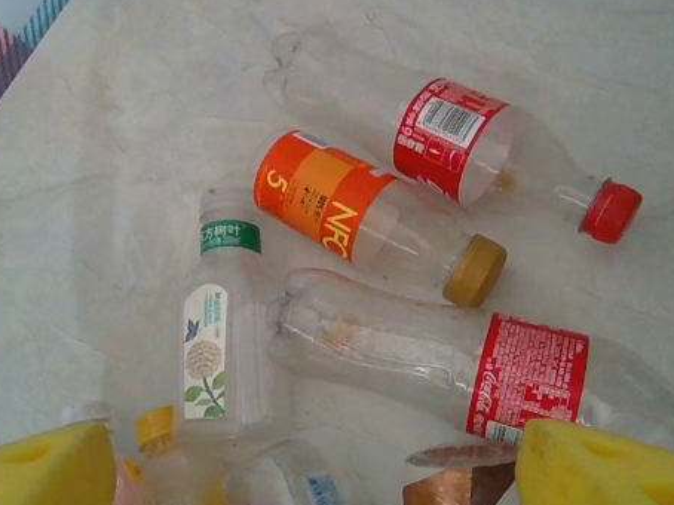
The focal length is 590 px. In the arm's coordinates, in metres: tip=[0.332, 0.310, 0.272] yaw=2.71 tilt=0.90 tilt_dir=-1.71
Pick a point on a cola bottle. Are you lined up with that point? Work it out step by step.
Cola bottle: at (505, 364)
Spot straight below the gripper: (467, 463)
Error right in the image ≈ 0.022 m
Error up in the image ≈ 0.043 m
Image right, in the arm's axes = (cos(yaw), sin(yaw)) = (cos(2.71), sin(2.71)) = (-0.908, 0.418)
Image up, in the arm's axes = (-sin(yaw), cos(yaw)) = (-0.418, -0.908)
Move = error right × image right + error up × image up = 0.022 × (-0.908, 0.418) + 0.043 × (-0.418, -0.908) = (-0.038, -0.030) m
New position = tip + move = (0.332, 0.310) + (-0.038, -0.030) = (0.294, 0.280) m
Distance to move = √((-0.038)² + (-0.030)²) = 0.048 m
Lined up (within 0.02 m)? 0.048 ≥ 0.02, so no
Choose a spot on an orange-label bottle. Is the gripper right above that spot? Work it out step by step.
Orange-label bottle: at (349, 208)
Spot straight below the gripper: (467, 463)
Error right in the image ≈ -0.049 m
Error up in the image ≈ 0.135 m
Image right, in the arm's axes = (cos(yaw), sin(yaw)) = (cos(2.71), sin(2.71)) = (-0.908, 0.418)
Image up, in the arm's axes = (-sin(yaw), cos(yaw)) = (-0.418, -0.908)
Move = error right × image right + error up × image up = -0.049 × (-0.908, 0.418) + 0.135 × (-0.418, -0.908) = (-0.012, -0.143) m
New position = tip + move = (0.332, 0.310) + (-0.012, -0.143) = (0.320, 0.167) m
Distance to move = √((-0.012)² + (-0.143)²) = 0.144 m
Lined up (within 0.02 m)? 0.144 ≥ 0.02, so no
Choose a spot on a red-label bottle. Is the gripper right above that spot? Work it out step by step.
Red-label bottle: at (453, 141)
Spot straight below the gripper: (467, 463)
Error right in the image ≈ 0.011 m, after correcting for the viewing angle (in raw pixels, the point is left of the landing spot)
Error up in the image ≈ 0.162 m
Image right, in the arm's axes = (cos(yaw), sin(yaw)) = (cos(2.71), sin(2.71)) = (-0.908, 0.418)
Image up, in the arm's axes = (-sin(yaw), cos(yaw)) = (-0.418, -0.908)
Move = error right × image right + error up × image up = 0.011 × (-0.908, 0.418) + 0.162 × (-0.418, -0.908) = (-0.078, -0.142) m
New position = tip + move = (0.332, 0.310) + (-0.078, -0.142) = (0.254, 0.168) m
Distance to move = √((-0.078)² + (-0.142)²) = 0.162 m
Lined up (within 0.02 m)? 0.162 ≥ 0.02, so no
